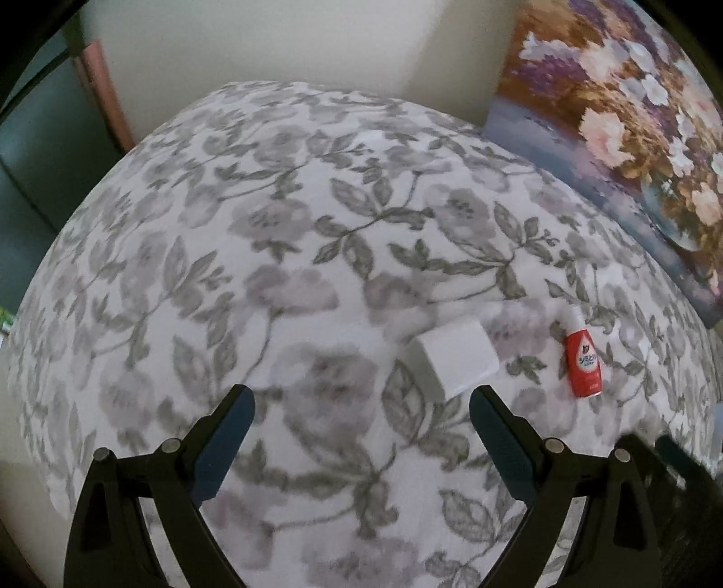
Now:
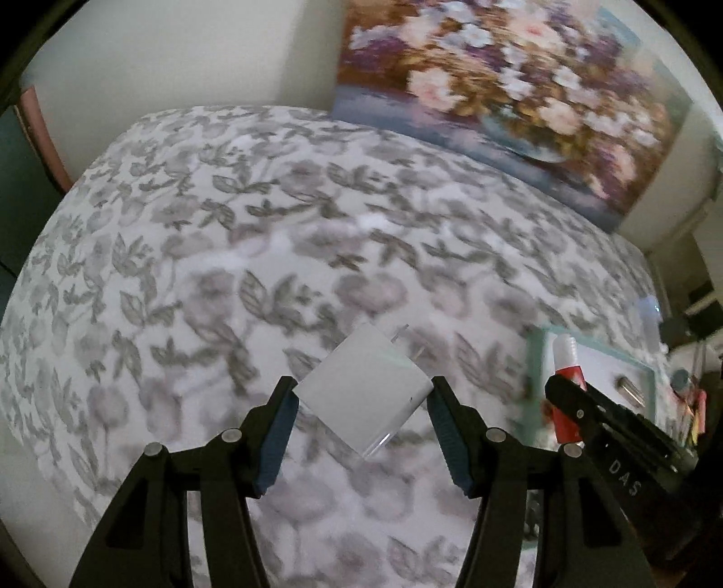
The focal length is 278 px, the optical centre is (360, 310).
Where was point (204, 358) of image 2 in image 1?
[318, 486]
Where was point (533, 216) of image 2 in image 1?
[667, 311]
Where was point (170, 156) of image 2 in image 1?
[264, 136]
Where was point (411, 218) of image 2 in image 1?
[591, 313]
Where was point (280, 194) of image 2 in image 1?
[438, 235]
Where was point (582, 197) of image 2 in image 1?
[699, 290]
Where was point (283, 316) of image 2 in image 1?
[444, 442]
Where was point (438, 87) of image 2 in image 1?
[610, 136]
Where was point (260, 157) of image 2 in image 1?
[401, 167]
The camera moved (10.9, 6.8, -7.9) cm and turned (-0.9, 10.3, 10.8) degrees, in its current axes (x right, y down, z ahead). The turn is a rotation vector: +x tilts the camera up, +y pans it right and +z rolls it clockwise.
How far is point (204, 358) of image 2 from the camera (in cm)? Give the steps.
Same point in image 1: (318, 486)
Lens distortion: too large to triangulate
Depth ≈ 21.9 cm
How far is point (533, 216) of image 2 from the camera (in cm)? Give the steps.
Same point in image 1: (667, 311)
Lens distortion: too large to triangulate
Depth ≈ 35.0 cm
